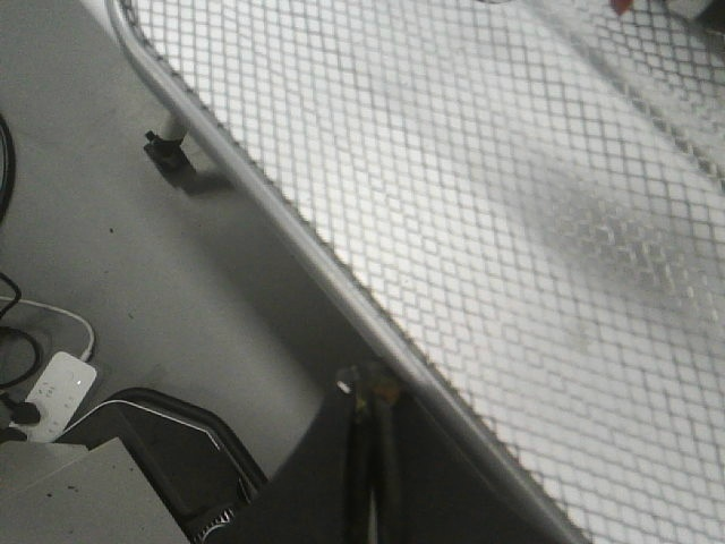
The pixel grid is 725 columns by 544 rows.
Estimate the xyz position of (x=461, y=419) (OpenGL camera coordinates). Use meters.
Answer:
(0.030, -0.046, -0.161)

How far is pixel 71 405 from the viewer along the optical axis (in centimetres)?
88.1

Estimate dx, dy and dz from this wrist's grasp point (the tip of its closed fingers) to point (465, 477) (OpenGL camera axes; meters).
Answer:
(0.011, 0.003, 0.042)

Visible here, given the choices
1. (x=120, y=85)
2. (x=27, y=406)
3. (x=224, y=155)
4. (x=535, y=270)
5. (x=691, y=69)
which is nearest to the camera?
(x=224, y=155)

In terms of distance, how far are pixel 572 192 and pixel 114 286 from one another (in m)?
0.882

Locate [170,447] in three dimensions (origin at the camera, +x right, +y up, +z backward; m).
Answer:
(-0.262, -0.261, -0.781)

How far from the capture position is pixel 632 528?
0.175 meters

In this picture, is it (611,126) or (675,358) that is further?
(611,126)

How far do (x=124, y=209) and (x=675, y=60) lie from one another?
3.019 ft

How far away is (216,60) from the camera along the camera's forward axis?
0.202m

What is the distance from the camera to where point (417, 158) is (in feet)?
0.686

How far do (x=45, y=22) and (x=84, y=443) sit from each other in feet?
2.604

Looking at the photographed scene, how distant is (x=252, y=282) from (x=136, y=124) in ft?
1.201

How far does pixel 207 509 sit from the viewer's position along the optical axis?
75.7cm

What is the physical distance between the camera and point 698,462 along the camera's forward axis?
0.593ft

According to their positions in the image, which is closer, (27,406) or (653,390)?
(653,390)

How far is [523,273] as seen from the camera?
0.197 meters

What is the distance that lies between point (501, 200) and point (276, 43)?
105 millimetres

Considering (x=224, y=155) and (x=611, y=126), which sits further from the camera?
(x=611, y=126)

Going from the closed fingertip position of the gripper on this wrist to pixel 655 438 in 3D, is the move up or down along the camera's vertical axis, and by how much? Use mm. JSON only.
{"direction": "down", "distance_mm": 26}

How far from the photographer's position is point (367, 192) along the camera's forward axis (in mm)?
203

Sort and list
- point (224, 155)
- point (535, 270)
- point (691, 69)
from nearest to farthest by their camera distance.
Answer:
point (224, 155)
point (535, 270)
point (691, 69)

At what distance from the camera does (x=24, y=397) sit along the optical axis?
88.9cm

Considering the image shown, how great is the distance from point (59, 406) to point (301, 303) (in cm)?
40.7

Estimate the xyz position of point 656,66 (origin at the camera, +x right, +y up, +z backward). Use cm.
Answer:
(11.6, 7.5, -22.0)

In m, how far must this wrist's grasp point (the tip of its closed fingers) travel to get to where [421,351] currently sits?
0.070

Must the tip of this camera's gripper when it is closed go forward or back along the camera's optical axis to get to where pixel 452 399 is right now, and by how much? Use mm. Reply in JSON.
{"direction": "forward", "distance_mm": 46}
